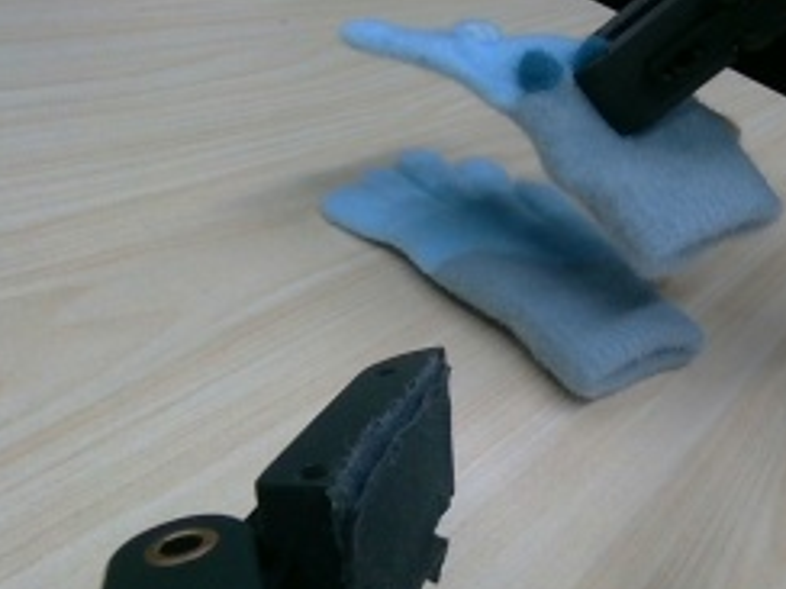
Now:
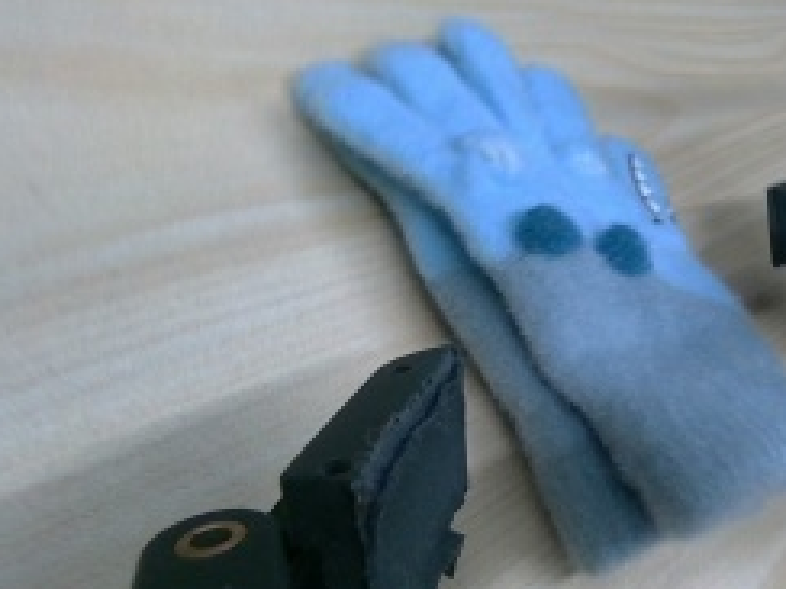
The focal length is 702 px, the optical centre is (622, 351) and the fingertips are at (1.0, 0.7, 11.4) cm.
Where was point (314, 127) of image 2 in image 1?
[339, 225]
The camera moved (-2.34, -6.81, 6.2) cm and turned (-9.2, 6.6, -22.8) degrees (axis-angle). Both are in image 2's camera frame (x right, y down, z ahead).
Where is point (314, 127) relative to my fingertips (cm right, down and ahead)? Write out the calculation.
In image 1: (339, 225)
Lens distortion: small
Corrected for the turn = (339, 225) rotated by (9.2, -6.6, 22.8) degrees = (327, -34)
Shift in y = -34 − 127 = -161 px
Pixels from centre = -34 − 351 = -385 px
Depth = (focal length × move down − pixels from centre × move ahead) / shift = (702 × (-6.81) − (-385) × 6.2) / (-161) = (-4780.62 − (-2387)) / (-161) = -2393.62 / (-161) = 14.9 cm
Right of the camera = (x − centre x) × depth / focal length = (314 − 622) × 14.9 / 702 = -6.5 cm
Down from the camera = (y − centre y) × depth / focal length = (127 − 351) × 14.9 / 702 = -4.8 cm
Offset = (right, down, depth) − fingertips = (-6.5, -4.8, 14.9) − (1.0, 0.7, 11.4) = (-7.5, -5.5, 3.5) cm
If I closed now, would that point be between the fingertips? no
